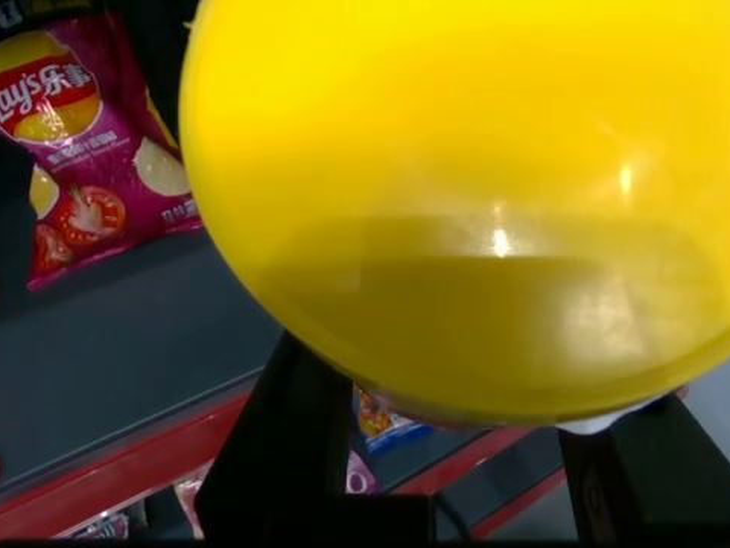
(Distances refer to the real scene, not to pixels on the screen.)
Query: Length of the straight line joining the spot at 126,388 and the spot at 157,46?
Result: I'd say 296 mm.
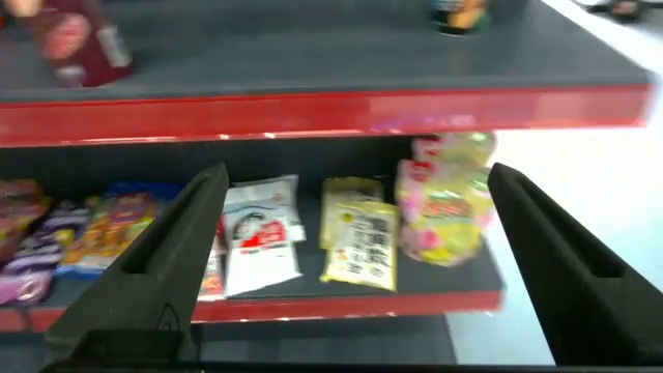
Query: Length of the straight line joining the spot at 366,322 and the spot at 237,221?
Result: I'd say 545 mm.
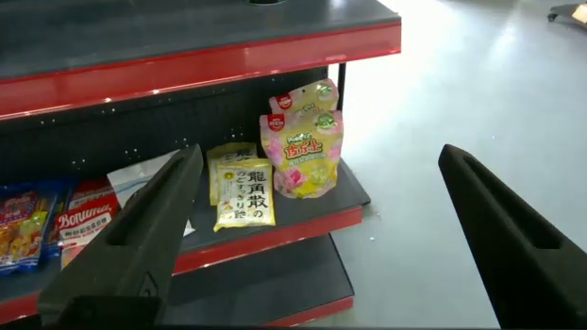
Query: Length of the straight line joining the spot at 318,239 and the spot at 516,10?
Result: I'd say 3216 mm.
